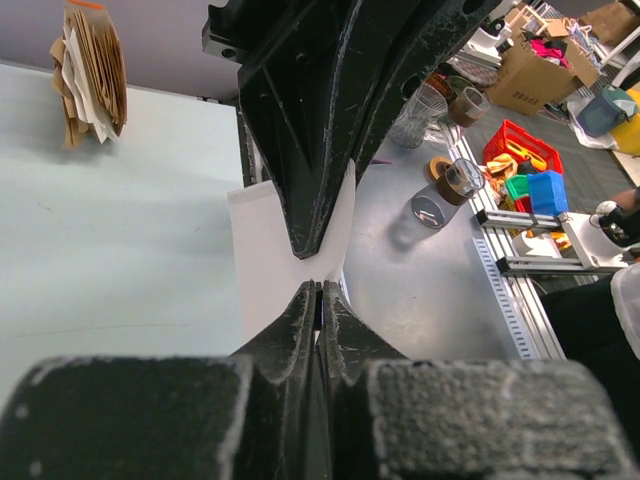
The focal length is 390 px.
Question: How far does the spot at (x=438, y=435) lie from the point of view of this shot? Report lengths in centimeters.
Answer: 3.1 cm

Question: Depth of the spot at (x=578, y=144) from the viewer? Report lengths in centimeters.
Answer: 346.5 cm

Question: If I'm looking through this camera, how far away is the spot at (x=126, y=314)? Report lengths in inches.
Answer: 19.3 in

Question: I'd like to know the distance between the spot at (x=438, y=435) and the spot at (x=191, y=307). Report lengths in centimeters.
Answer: 53.6 cm

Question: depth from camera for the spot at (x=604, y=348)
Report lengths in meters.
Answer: 0.839 m

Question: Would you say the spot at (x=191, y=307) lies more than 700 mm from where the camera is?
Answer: no

